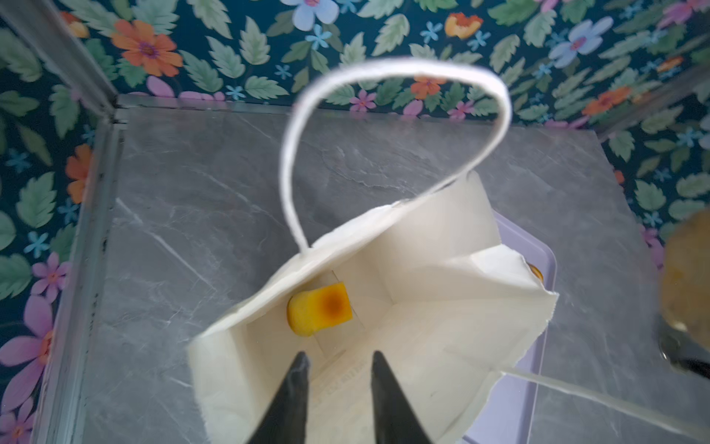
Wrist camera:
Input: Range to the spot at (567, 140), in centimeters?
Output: Close to 64.8 centimeters.
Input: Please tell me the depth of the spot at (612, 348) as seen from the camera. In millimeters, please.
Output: Approximately 486 millimeters.
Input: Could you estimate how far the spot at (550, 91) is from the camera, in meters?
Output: Roughly 0.564 meters.
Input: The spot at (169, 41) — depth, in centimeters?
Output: Maybe 37.6 centimeters.
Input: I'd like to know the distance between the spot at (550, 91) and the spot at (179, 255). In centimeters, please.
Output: 81.5 centimeters or so.
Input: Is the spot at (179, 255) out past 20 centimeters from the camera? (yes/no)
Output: yes
